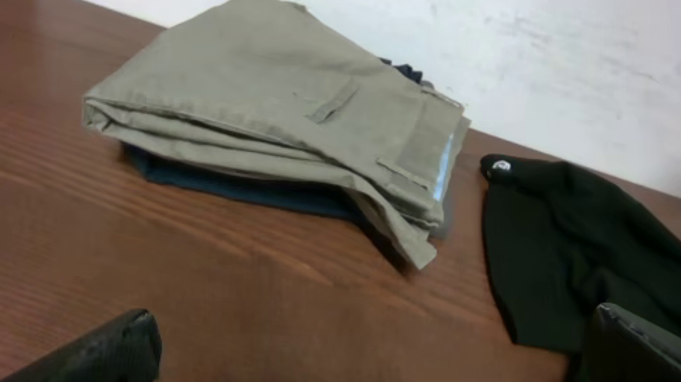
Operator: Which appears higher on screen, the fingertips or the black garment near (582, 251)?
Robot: the black garment near (582, 251)
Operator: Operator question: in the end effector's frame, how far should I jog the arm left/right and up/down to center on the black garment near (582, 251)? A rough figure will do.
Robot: 0.19 m right / 0.18 m down
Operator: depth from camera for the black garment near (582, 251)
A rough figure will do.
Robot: 0.42 m
